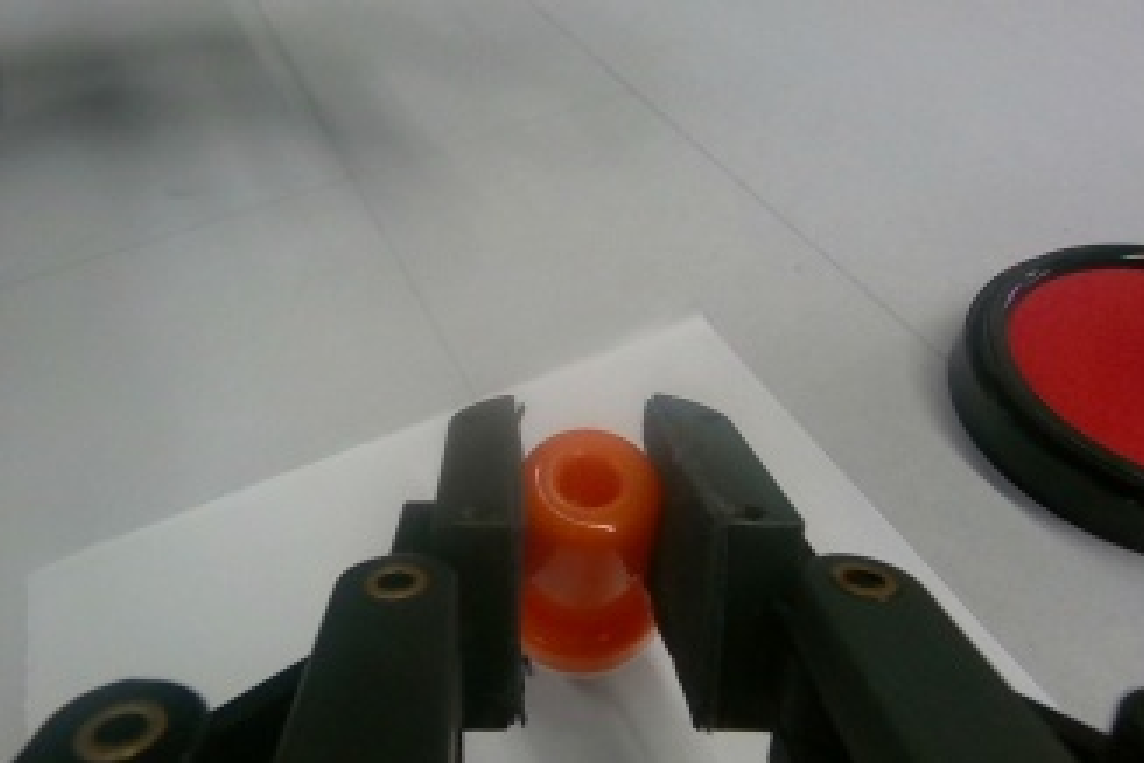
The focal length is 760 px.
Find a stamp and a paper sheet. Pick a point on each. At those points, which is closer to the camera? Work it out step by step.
Stamp: pixel (582, 547), depth ≈ 8.8 cm
Paper sheet: pixel (285, 540), depth ≈ 14.4 cm
Comparison: 8.8 < 14.4
Answer: stamp
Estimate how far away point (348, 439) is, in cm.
15.9
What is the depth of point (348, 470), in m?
0.153
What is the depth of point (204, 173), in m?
0.228
